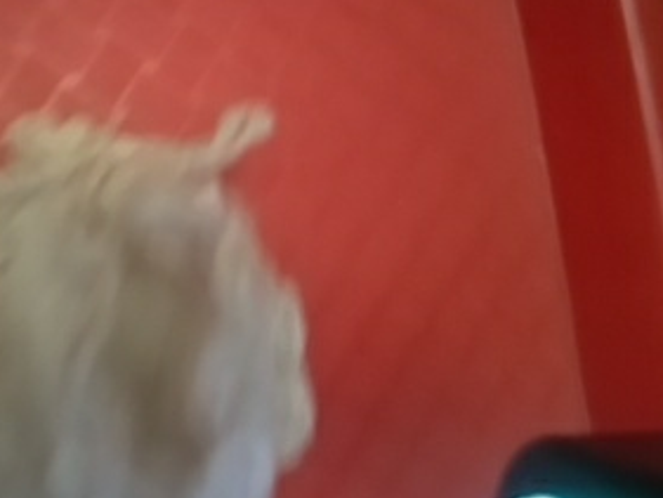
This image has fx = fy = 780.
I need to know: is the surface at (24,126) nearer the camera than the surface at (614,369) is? yes
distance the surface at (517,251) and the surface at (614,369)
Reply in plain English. It comes to 2.4 cm.
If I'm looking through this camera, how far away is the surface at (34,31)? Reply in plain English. Approximately 10.4 cm.
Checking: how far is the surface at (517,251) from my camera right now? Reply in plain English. 12.7 cm, roughly.
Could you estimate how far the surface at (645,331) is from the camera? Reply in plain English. 12.4 cm.
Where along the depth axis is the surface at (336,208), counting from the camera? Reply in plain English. About 11.8 cm from the camera.
